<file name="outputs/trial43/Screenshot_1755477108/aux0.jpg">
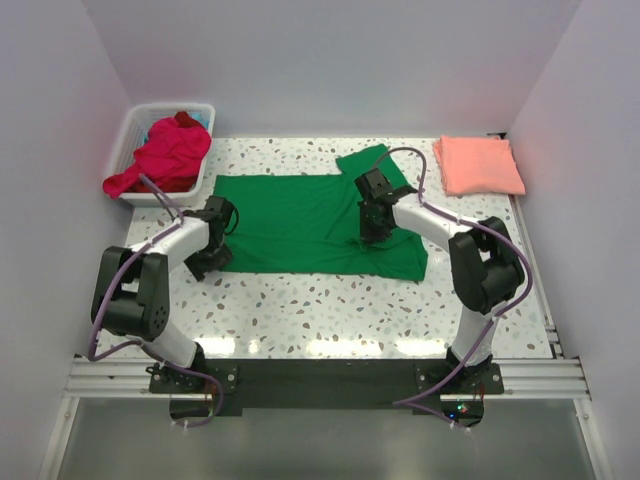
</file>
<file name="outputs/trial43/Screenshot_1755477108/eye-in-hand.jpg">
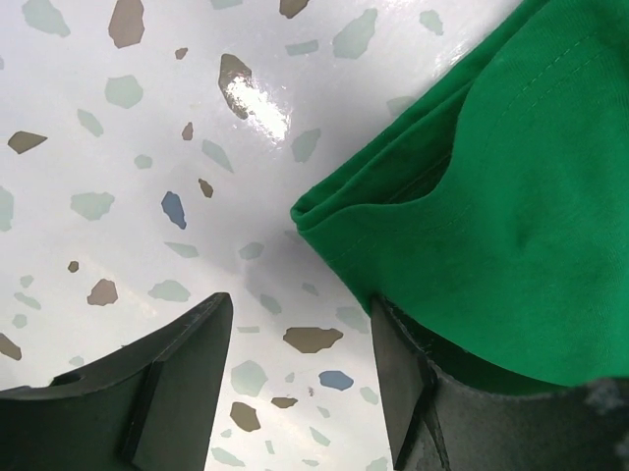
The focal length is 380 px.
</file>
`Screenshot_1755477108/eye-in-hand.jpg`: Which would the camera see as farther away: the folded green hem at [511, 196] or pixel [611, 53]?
the folded green hem at [511, 196]
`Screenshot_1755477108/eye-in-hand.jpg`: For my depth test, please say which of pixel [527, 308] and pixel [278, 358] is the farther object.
pixel [278, 358]
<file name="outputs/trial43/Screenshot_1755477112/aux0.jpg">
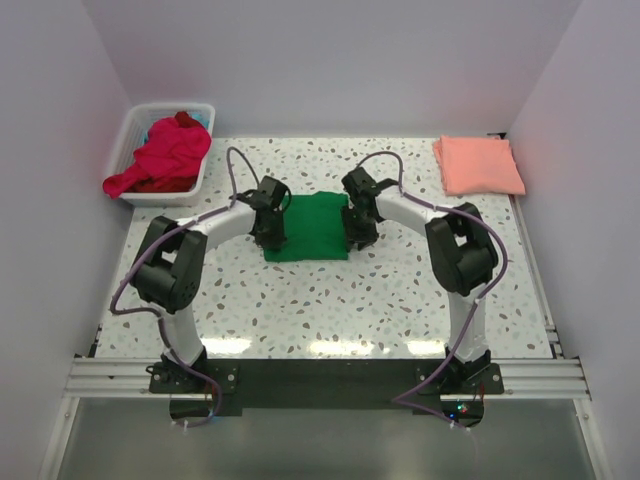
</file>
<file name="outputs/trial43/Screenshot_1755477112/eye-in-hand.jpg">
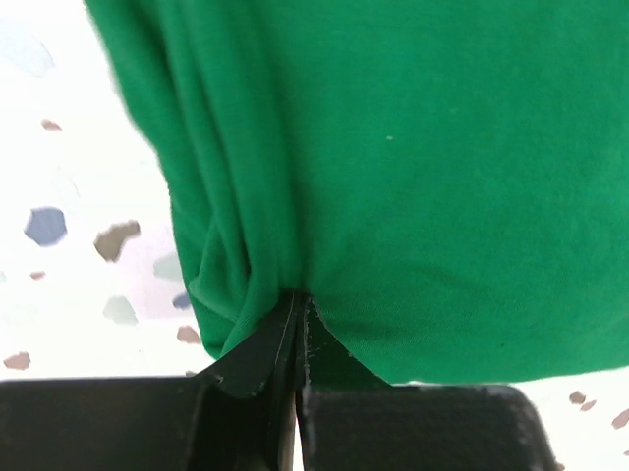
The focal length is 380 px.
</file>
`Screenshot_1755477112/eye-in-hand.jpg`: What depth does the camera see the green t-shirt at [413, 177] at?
13.3 cm
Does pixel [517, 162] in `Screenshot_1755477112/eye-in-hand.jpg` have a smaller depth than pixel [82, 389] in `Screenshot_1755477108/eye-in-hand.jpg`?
no
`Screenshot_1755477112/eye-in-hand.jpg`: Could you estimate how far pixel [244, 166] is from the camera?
12.1 cm
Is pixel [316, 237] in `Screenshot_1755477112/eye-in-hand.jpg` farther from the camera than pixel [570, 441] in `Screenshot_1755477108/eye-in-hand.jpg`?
yes
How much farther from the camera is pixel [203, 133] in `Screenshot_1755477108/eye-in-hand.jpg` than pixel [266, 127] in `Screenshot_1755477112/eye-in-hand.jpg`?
2.0 cm
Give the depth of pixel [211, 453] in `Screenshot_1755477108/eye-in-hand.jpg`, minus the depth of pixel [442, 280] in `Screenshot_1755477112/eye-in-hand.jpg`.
6.7 cm
